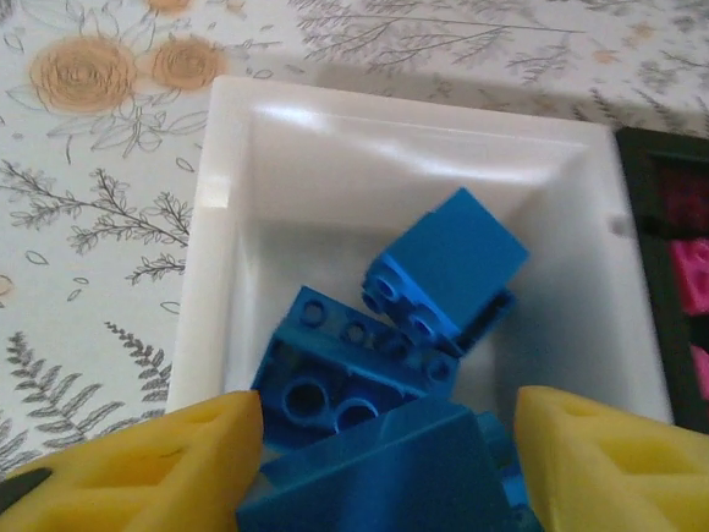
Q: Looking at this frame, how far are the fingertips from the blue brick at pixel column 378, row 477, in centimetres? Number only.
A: 2.0
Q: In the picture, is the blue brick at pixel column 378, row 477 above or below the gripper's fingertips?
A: below
